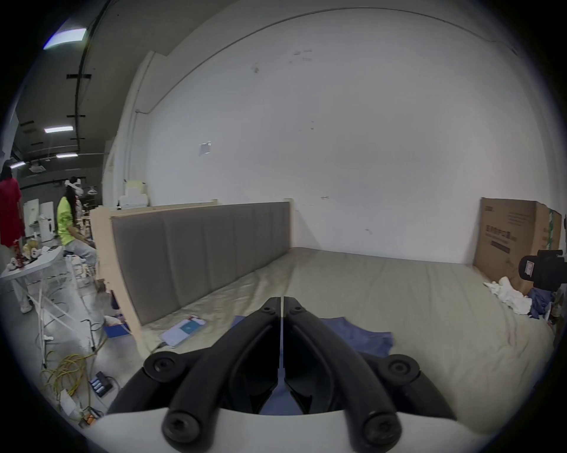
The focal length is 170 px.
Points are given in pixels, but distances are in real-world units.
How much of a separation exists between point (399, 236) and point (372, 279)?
49.5 centimetres

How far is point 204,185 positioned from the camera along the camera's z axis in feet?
5.849

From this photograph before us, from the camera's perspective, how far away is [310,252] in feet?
3.969

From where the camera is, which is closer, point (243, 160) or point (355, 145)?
point (355, 145)

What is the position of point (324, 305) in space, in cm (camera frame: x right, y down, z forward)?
(14.8, 28.5, 55.8)

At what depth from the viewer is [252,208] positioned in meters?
0.855

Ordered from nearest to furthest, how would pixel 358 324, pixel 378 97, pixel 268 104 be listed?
pixel 358 324 → pixel 378 97 → pixel 268 104

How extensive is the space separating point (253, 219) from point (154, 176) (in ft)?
9.373

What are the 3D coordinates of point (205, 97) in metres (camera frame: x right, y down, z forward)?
(-1.036, -1.729, 1.627)

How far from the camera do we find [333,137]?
1098mm

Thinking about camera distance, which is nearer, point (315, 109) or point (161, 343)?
point (161, 343)

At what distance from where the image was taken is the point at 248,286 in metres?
0.703

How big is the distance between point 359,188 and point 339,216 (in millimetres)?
253

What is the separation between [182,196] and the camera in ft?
6.667

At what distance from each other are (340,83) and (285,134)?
2.114 ft

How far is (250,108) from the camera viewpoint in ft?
4.493

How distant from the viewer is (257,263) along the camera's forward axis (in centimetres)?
91.6

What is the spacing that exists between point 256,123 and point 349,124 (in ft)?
2.762

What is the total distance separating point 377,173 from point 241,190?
3.876 feet

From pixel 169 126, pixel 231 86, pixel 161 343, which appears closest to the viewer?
pixel 161 343

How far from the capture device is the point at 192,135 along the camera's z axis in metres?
1.794

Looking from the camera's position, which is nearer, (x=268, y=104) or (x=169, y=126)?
(x=268, y=104)

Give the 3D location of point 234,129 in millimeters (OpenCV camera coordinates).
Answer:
(-503, -1007, 1484)
